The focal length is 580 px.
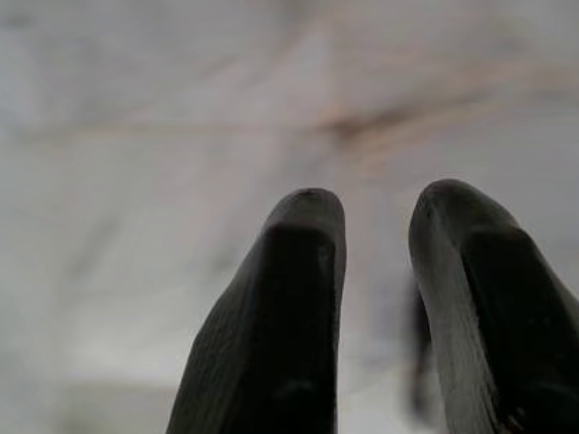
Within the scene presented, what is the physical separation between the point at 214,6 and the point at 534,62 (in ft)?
1.493

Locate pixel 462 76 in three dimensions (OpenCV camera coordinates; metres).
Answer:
(0.236, -0.191, 0.756)

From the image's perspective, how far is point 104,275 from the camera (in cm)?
83.4

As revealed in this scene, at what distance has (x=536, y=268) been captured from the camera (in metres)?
0.068

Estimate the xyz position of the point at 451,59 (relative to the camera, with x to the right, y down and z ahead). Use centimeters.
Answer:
(22.1, -21.5, 75.7)

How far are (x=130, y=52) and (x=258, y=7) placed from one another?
19.5 cm

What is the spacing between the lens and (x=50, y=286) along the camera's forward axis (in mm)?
854

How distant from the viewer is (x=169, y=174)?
81.0 centimetres

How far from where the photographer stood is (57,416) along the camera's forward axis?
86.2cm

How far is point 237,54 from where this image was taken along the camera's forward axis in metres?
0.794

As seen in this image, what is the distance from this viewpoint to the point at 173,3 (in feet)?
2.661

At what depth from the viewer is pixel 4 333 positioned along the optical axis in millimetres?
874

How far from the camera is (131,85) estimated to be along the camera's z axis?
82.2 centimetres

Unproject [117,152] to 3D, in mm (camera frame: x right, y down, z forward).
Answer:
(-241, -92, 826)

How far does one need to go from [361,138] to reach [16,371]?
59.3 cm

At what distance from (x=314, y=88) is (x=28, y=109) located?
1.374 ft

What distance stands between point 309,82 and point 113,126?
285 millimetres

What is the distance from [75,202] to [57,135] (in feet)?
0.327
